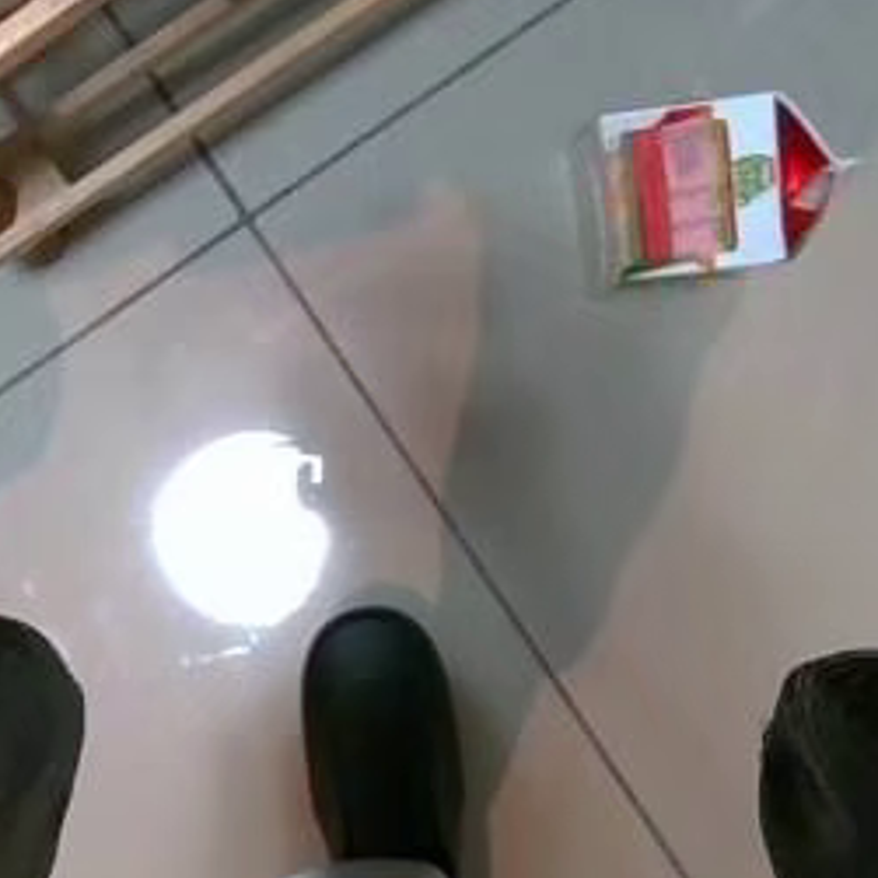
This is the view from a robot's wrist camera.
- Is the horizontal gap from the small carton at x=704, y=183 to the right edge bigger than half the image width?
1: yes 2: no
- 2
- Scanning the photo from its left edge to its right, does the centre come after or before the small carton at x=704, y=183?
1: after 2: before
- 2
